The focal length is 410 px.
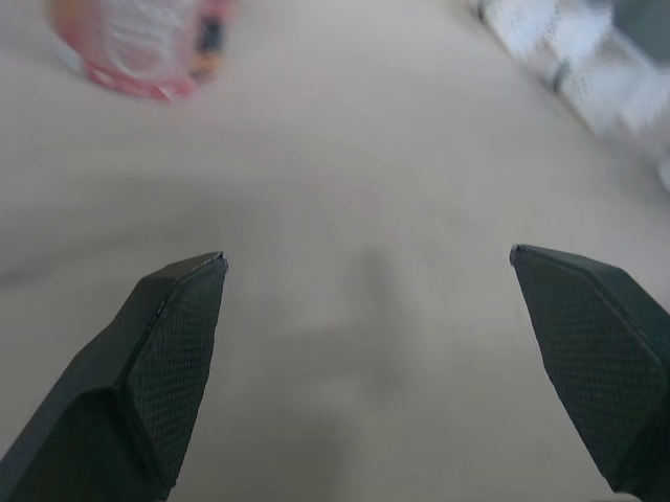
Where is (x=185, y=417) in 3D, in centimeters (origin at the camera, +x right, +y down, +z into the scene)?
(-2.7, 3.0, 7.3)

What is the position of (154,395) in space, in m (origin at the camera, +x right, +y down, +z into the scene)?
(-0.028, 0.023, 0.063)

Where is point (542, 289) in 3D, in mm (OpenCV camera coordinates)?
(45, 9, 89)

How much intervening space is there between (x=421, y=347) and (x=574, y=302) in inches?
3.29

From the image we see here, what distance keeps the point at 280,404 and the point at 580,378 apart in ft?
0.25

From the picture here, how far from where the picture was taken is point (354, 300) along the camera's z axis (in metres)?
0.16

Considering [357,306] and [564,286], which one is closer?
[564,286]

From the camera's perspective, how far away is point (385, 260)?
17.5 cm

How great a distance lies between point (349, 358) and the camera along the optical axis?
0.460 feet

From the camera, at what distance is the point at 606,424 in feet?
0.22

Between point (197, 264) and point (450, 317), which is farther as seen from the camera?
point (450, 317)

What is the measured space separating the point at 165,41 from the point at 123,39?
0.048 ft

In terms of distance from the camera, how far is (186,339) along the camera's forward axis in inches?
2.96

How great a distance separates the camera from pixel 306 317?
0.465 feet

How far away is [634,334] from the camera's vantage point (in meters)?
0.06

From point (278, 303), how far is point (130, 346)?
0.258 feet

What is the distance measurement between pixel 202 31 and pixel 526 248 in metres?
0.14

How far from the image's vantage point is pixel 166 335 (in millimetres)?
68

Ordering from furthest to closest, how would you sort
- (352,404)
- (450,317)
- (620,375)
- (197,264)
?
(450,317) > (352,404) > (197,264) > (620,375)

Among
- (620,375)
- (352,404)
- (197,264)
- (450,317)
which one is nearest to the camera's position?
(620,375)

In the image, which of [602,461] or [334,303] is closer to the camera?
[602,461]

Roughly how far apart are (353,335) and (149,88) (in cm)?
12.8

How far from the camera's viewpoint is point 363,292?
0.16 metres
